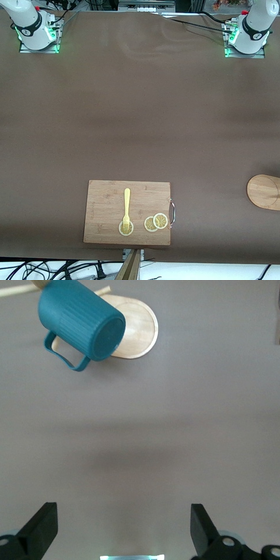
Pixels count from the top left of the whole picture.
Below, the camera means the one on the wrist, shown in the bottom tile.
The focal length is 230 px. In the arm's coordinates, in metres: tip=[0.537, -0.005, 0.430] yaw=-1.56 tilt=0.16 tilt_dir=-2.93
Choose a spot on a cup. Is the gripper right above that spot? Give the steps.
Cup: pixel (79, 321)
Spot straight below the gripper: (129, 406)
Gap right in the picture ~ -0.057 m
Gap up in the picture ~ 0.157 m
Picture right, in the arm's axes = (cos(yaw), sin(yaw)) = (cos(-1.56), sin(-1.56)) = (0.011, -1.000)
Picture up, in the arm's axes = (-sin(yaw), cos(yaw)) = (1.000, 0.011)
Move = gap right * picture right + gap up * picture up = -0.057 * (0.011, -1.000) + 0.157 * (1.000, 0.011) = (0.156, 0.059) m
Goal = tip + move = (0.537, -0.005) + (0.156, 0.059) = (0.693, 0.054) m
Length of the move = sqrt(0.156**2 + 0.059**2) = 0.167 m
Lined up (within 0.02 m)? 0.167 >= 0.02, so no
